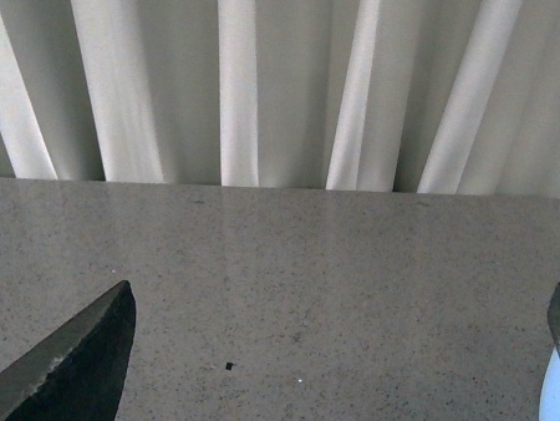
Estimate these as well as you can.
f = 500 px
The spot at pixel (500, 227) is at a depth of 23 inches.
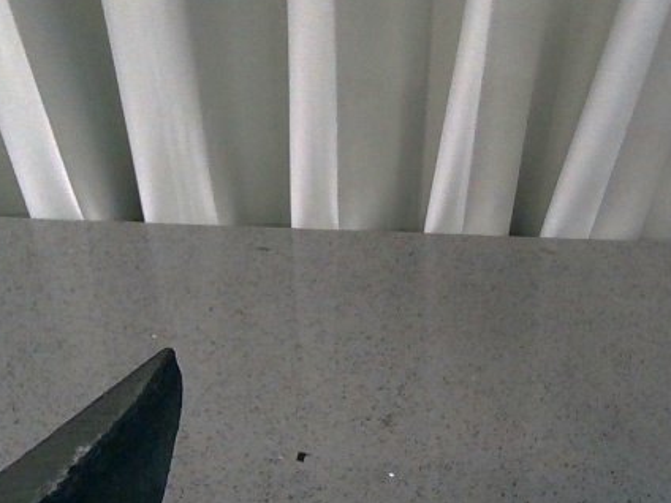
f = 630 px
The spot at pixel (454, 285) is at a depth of 22 inches.
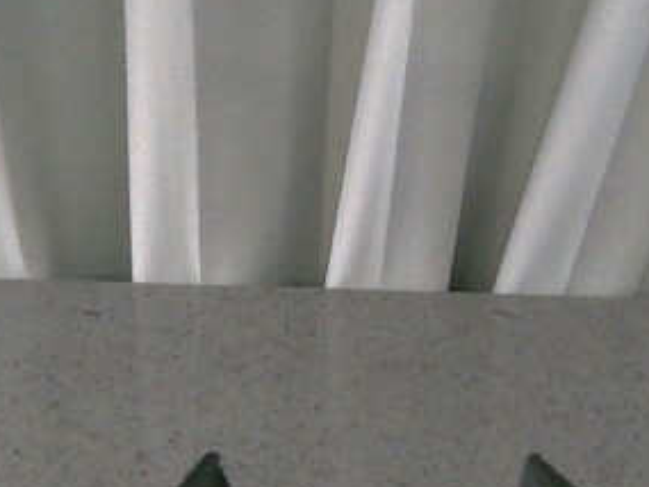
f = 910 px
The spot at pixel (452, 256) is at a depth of 26 inches.
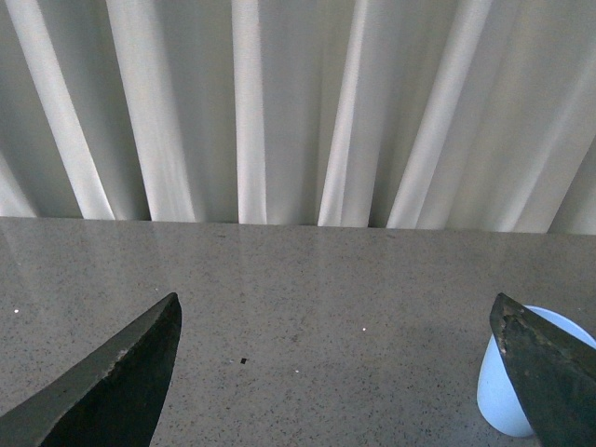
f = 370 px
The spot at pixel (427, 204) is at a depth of 24 inches.
